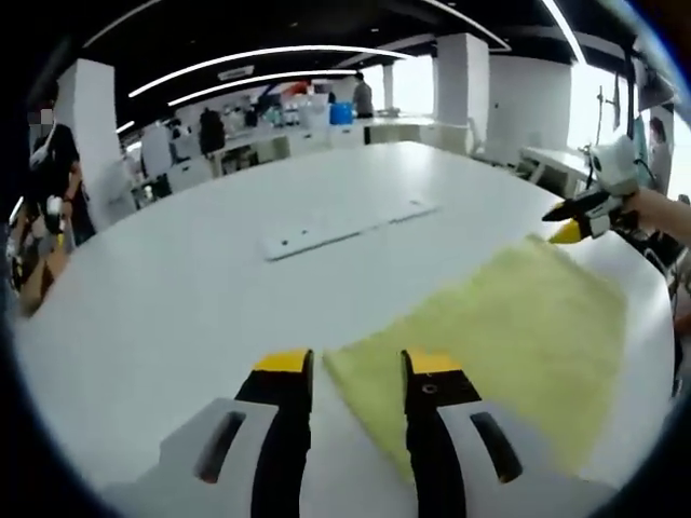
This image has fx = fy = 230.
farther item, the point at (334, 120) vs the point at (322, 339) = the point at (334, 120)
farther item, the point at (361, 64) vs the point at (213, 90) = the point at (361, 64)
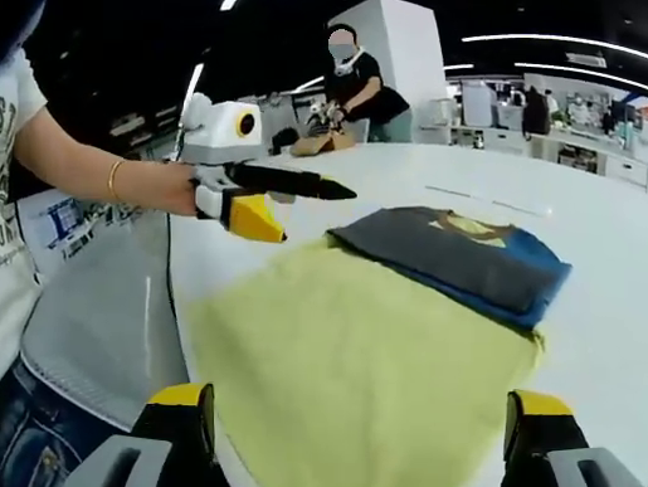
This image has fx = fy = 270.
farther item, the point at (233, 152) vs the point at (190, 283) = the point at (190, 283)
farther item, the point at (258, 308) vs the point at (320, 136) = the point at (320, 136)
